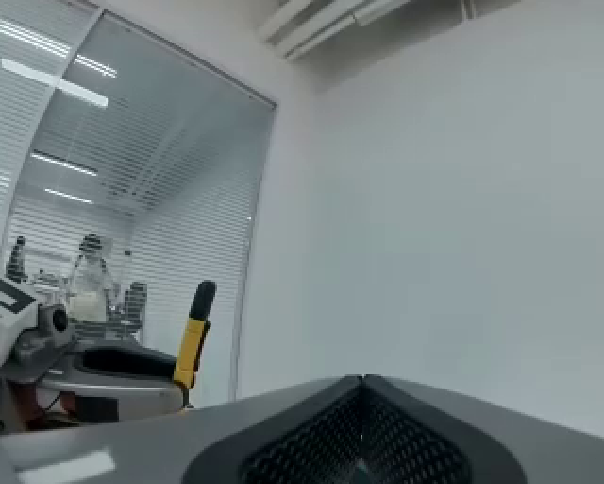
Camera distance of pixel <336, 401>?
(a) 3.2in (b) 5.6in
(a)
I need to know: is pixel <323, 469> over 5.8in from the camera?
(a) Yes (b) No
(b)
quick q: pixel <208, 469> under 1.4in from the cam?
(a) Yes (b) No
(b)
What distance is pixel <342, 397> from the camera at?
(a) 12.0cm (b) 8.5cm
(b)
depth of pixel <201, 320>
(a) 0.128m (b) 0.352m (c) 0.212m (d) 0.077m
(c)
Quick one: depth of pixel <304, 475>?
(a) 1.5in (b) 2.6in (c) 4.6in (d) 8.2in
(b)
